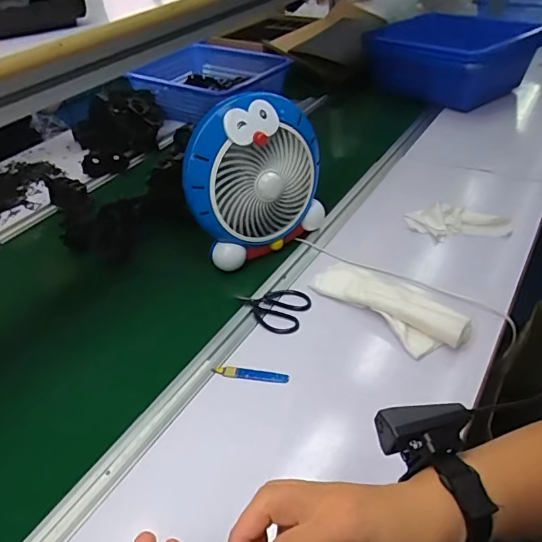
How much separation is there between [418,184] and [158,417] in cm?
80.0

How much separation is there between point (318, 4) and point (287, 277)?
1306 millimetres

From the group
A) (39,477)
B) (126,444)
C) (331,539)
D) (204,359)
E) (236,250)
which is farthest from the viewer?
(39,477)

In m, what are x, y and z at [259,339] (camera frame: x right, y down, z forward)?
(-0.016, 0.094, 0.650)

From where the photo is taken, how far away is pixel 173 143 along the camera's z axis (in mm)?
1104

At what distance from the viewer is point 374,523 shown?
0.289 metres

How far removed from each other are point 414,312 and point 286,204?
27.6cm

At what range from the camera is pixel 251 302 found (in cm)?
70.1

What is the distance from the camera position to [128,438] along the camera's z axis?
0.548 m

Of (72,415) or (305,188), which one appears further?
(72,415)

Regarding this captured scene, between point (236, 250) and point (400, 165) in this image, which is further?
point (400, 165)

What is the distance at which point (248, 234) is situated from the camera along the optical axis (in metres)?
0.756

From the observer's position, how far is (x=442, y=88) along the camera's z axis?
3.697 feet

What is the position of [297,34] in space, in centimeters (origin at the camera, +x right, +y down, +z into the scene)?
(8.9, -77.9, 159.3)

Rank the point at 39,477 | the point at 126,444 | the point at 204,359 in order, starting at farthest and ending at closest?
the point at 39,477
the point at 204,359
the point at 126,444

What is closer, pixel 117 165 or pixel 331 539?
pixel 331 539

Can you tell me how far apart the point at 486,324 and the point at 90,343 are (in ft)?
2.575

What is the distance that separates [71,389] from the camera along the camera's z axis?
1.018 metres

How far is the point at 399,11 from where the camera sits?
73.91 inches

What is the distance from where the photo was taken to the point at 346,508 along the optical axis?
0.295 metres

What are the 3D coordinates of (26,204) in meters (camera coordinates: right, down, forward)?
(-0.503, -0.136, 0.993)

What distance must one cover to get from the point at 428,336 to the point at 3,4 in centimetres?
60.5

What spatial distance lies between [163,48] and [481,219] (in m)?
0.581
